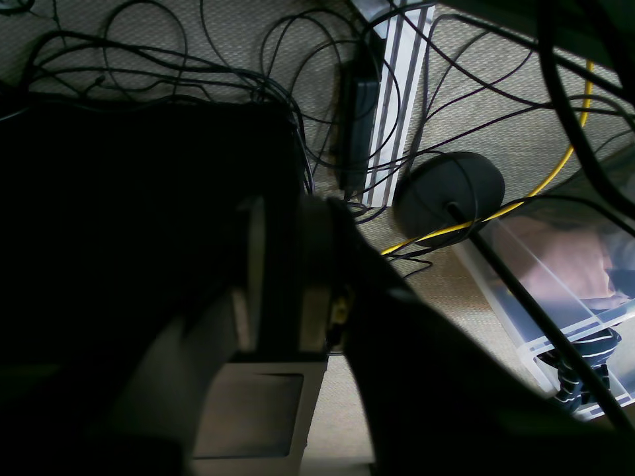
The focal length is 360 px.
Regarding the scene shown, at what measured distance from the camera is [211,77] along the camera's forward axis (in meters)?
0.59

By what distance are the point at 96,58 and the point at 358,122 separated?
17.22 inches

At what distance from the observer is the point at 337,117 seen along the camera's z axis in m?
0.65

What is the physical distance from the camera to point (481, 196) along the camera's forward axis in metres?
0.77

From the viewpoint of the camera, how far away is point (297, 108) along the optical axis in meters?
0.63

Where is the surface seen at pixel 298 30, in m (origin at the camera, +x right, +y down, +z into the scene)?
(-0.031, -0.326, 0.564)

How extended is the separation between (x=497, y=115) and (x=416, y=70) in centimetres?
19.7

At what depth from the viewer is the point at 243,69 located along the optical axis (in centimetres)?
58.8

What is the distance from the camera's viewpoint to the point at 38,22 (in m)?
0.51

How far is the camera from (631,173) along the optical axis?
0.76 meters

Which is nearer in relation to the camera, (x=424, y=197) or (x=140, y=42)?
(x=140, y=42)

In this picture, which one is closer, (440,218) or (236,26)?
(236,26)

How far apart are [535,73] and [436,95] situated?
171 mm

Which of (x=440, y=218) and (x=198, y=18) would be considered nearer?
(x=198, y=18)

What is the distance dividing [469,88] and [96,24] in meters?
0.62

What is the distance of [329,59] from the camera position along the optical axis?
594mm

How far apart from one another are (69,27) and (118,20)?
0.08 m

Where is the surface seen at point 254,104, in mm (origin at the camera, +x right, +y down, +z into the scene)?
(-109, -231, 617)

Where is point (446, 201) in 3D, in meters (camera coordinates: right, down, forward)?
(0.262, -0.074, 0.764)

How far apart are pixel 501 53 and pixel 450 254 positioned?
0.40 meters

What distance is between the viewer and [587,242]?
766 millimetres
